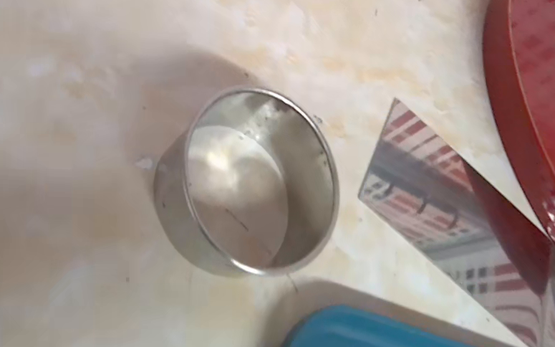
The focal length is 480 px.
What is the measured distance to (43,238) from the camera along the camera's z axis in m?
0.174

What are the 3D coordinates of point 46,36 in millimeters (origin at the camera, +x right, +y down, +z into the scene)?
(-100, -55, 192)

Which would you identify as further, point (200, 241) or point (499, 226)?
point (499, 226)

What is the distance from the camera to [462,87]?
0.337 metres

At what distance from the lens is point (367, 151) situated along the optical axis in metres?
0.274

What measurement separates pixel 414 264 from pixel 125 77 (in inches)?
6.79

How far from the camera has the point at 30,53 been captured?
7.33 inches

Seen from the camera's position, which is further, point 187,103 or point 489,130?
point 489,130

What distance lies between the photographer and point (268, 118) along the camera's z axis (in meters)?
0.218

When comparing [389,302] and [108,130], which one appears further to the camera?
[389,302]

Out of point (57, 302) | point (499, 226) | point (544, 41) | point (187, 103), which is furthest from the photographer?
point (544, 41)

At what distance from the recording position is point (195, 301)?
20.0 centimetres

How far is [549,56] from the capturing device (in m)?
0.399

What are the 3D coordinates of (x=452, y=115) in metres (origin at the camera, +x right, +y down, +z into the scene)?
(0.109, -0.037, 0.322)

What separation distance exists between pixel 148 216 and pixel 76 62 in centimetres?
7.0

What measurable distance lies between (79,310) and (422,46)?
25.8 cm

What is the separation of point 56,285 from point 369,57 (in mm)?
211

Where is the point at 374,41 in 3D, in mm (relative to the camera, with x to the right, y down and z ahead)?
(59, -78, 303)

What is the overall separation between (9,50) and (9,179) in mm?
51

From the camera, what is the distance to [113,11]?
21.2 centimetres

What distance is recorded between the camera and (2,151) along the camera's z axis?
0.172m

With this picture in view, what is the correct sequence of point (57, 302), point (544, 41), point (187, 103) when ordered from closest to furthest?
point (57, 302), point (187, 103), point (544, 41)

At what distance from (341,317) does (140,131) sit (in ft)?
0.380
